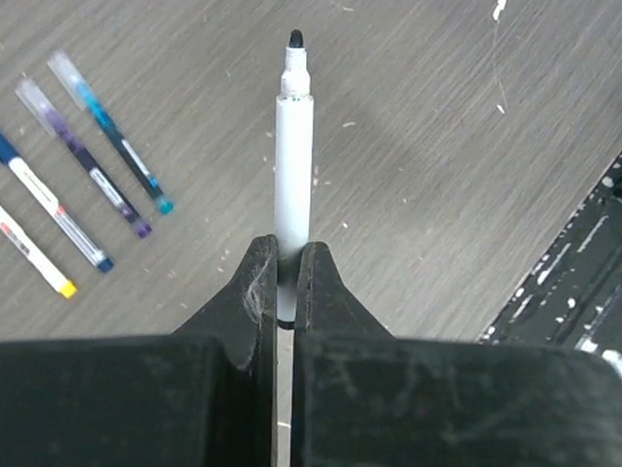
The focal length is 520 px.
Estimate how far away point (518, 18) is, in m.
0.429
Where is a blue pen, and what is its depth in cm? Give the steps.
Pixel: (59, 62)
Endpoints: (53, 55), (170, 211)
Size in pixels = √((170 - 53)² + (211 - 55)²) = 195 px
Actual size ≈ 14.1 cm
Depth = focal length · actual size / size in pixels = 520 · 14.1 / 195 = 37.6 cm
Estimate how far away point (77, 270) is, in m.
0.355
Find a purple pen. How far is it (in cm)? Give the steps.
Pixel: (32, 98)
Endpoints: (20, 82), (145, 236)
Size in pixels = √((145 - 20)² + (236 - 82)²) = 198 px
Actual size ≈ 14.1 cm
Depth = focal length · actual size / size in pixels = 520 · 14.1 / 198 = 37.0 cm
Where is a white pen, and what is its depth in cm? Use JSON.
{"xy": [293, 132], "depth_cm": 12.5}
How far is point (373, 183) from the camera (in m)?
0.390
